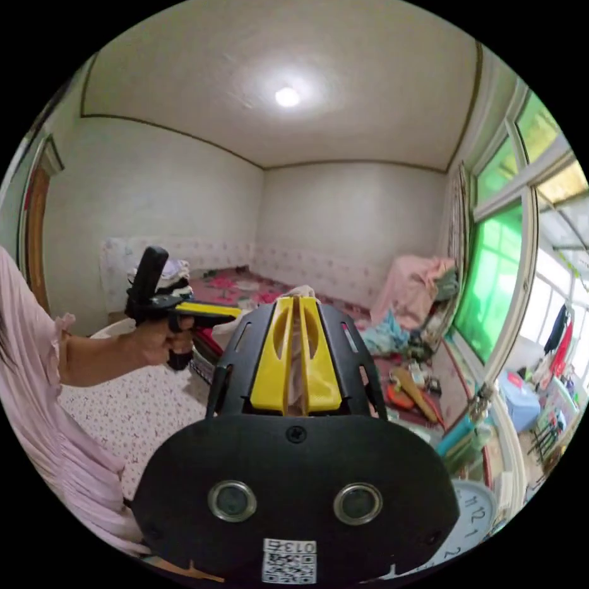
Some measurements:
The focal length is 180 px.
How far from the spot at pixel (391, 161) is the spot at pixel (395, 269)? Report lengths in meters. Around 2.064m, point to point.
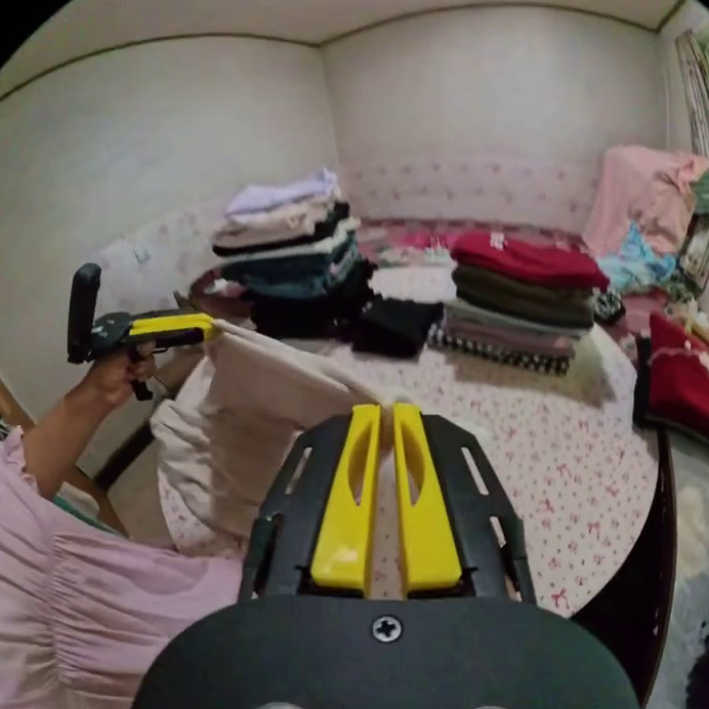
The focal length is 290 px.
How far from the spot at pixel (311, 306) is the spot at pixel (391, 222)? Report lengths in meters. Around 2.916m, point to point.
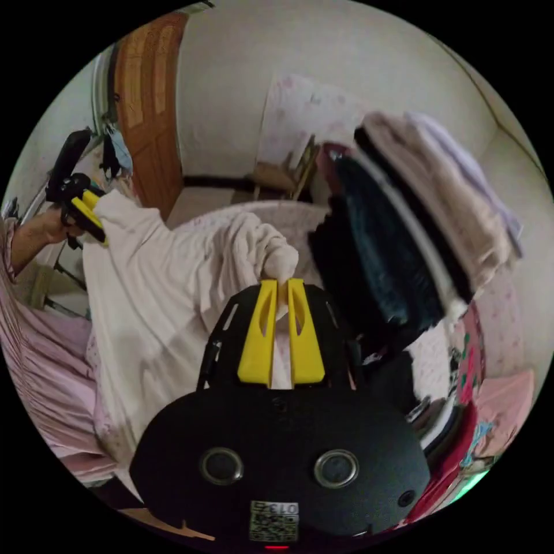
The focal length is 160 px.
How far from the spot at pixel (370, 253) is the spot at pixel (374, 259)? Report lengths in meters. Around 0.021m, point to point.
